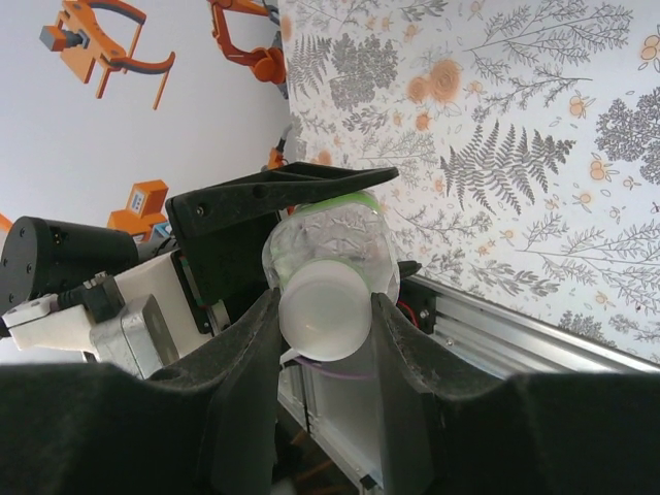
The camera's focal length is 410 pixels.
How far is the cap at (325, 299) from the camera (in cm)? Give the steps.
Physical span: about 3.7 cm
Edges: (325, 259), (325, 361)
Span in the image = 361 - 259 = 102 px
Distance = focal length * physical span / span in the image = 410 * 3.7 / 102 = 14.9 cm
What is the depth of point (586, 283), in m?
0.39
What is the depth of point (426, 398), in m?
0.06
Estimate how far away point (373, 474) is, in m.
0.85
